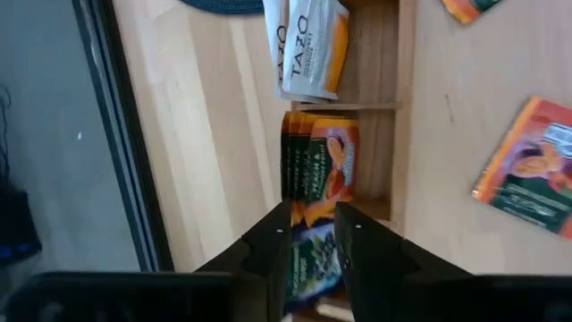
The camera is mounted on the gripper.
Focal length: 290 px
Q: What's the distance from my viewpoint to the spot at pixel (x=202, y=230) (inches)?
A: 13 in
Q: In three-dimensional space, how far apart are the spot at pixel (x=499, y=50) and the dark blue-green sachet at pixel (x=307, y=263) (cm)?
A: 19 cm
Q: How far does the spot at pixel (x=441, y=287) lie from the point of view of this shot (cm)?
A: 5 cm
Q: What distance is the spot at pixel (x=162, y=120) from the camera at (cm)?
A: 32 cm
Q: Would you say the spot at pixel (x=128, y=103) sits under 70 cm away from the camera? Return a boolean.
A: true
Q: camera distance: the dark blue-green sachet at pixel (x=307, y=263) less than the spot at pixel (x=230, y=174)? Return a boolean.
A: true
